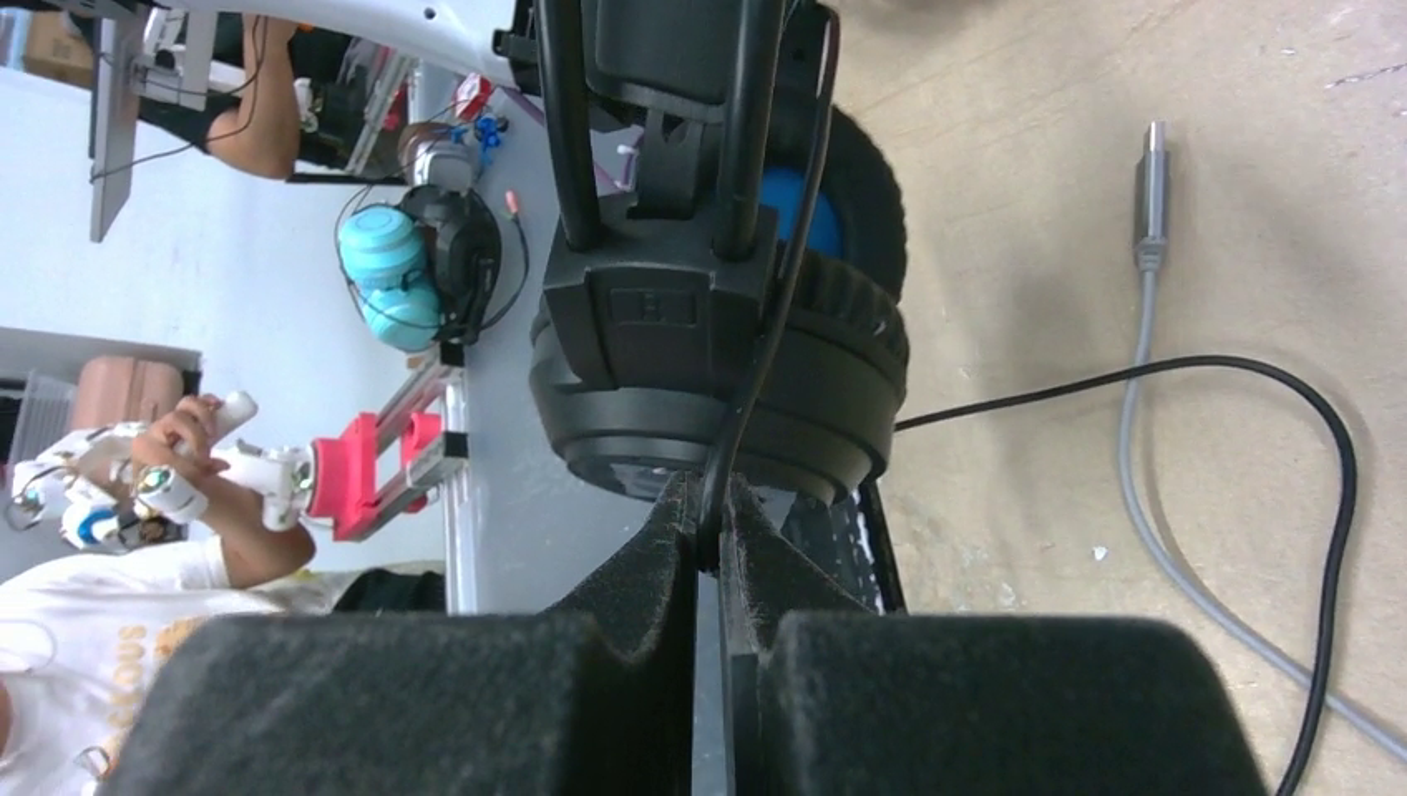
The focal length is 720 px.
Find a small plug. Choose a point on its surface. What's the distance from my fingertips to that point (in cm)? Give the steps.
Where the fingertips would meet: at (709, 483), depth ≈ 15.0 cm
Small plug: at (1150, 232), depth ≈ 26.9 cm
Ahead = object depth − fingertip depth = 26.9 − 15.0 = 11.9 cm
Right of the fingertips ≈ 16.5 cm
Down from the fingertips ≈ -8.2 cm
Straight-line distance = √(ahead² + right² + down²) = √(11.9² + 16.5² + (-8.2)²) = 21.9 cm
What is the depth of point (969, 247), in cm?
33.8
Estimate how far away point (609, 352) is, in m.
0.161
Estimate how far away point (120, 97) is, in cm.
94.3
